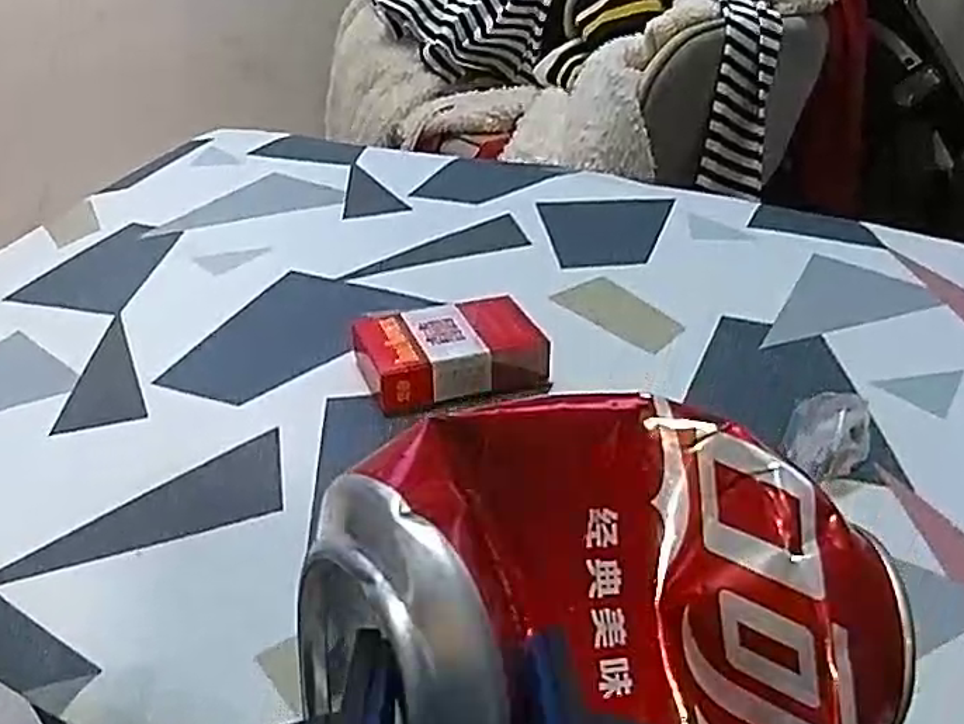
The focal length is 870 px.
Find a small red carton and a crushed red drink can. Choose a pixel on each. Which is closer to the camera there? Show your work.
Small red carton: pixel (484, 347), depth: about 41.9 cm
Crushed red drink can: pixel (725, 613), depth: about 13.4 cm
Compare the depths: 13.4 < 41.9
Closer: crushed red drink can
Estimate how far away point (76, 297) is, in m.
0.542
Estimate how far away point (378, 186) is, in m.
0.686
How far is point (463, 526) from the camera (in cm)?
12.9
